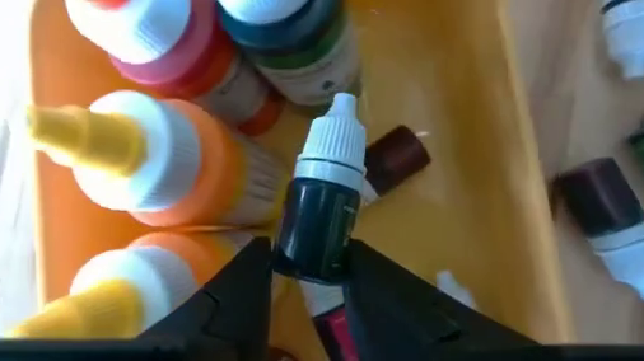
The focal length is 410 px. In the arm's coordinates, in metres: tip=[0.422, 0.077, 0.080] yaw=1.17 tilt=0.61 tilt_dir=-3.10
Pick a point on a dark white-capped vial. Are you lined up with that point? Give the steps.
Dark white-capped vial: pixel (321, 205)
Going straight down, the gripper lands at: (314, 260)
Offset right in the image ≈ 0.006 m
Offset up in the image ≈ 0.012 m
Image right, in the arm's axes = (cos(yaw), sin(yaw)) = (cos(1.17), sin(1.17)) = (0.390, 0.921)
Image up, in the arm's axes = (-sin(yaw), cos(yaw)) = (-0.921, 0.390)
Move = offset right * image right + offset up * image up = 0.006 * (0.390, 0.921) + 0.012 * (-0.921, 0.390) = (-0.009, 0.010) m
New position = tip + move = (0.422, 0.077) + (-0.009, 0.010) = (0.413, 0.087) m
Distance to move = sqrt((-0.009)^2 + 0.010^2) = 0.013 m
Lined up (within 0.02 m)? 0.013 < 0.02, so yes
